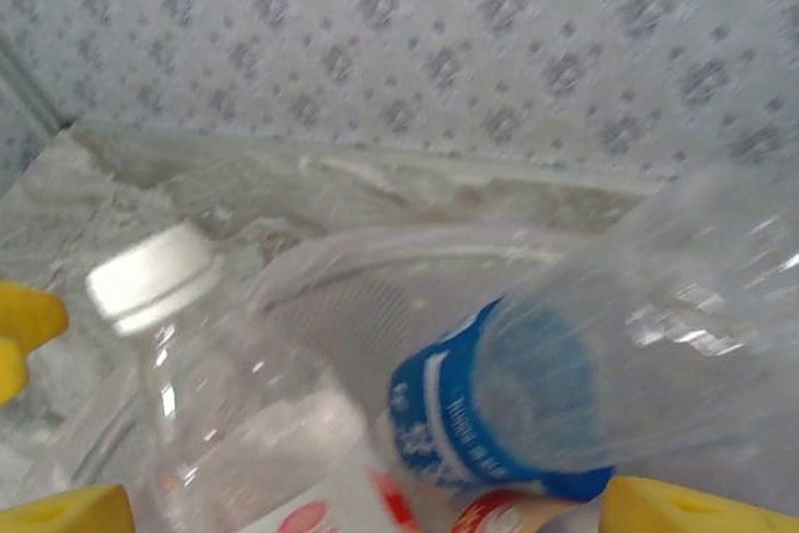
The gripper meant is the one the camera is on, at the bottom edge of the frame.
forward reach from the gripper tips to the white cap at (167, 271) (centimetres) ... 6.8
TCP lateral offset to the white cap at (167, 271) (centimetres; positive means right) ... -5.1
